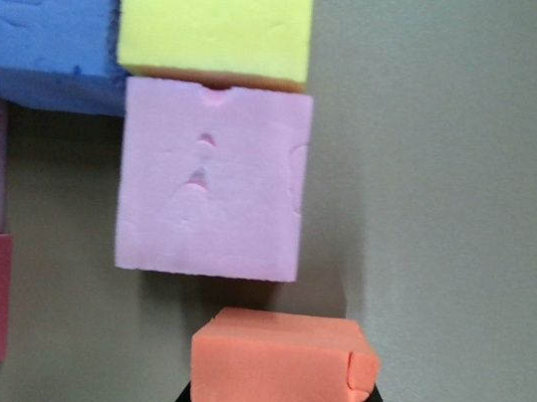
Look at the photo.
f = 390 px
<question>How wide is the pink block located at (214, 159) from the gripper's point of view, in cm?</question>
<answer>approximately 5.8 centimetres</answer>
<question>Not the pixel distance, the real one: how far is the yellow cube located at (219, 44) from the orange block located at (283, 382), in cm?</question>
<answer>approximately 10.8 centimetres</answer>
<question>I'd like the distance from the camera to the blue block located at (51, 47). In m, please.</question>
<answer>approximately 0.119 metres</answer>
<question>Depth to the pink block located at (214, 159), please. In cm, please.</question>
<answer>approximately 12.5 centimetres</answer>
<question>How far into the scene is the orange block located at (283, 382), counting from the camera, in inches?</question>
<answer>approximately 4.8 inches</answer>
